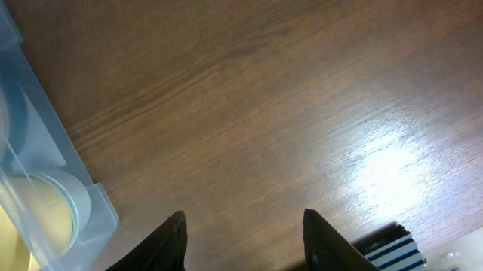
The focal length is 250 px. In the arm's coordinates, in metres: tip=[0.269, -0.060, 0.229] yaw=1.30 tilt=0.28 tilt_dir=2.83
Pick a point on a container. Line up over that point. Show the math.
Container: at (45, 143)
Spot straight below the gripper: (238, 134)
Gap right in the picture: about -0.262 m
Gap up in the picture: about -0.012 m
Picture right, in the arm's axes = (cos(yaw), sin(yaw)) = (cos(1.30), sin(1.30)) = (0.267, 0.964)
Picture up, in the arm's axes = (-sin(yaw), cos(yaw)) = (-0.964, 0.267)
Move = gap right * picture right + gap up * picture up = -0.262 * (0.267, 0.964) + (-0.012) * (-0.964, 0.267) = (-0.058, -0.256) m
Target = tip + move = (0.269, -0.060) + (-0.058, -0.256) = (0.211, -0.316) m
Distance to move = sqrt((-0.058)^2 + (-0.256)^2) = 0.262 m
Lined up already (within 0.02 m)? 0.262 >= 0.02, so no
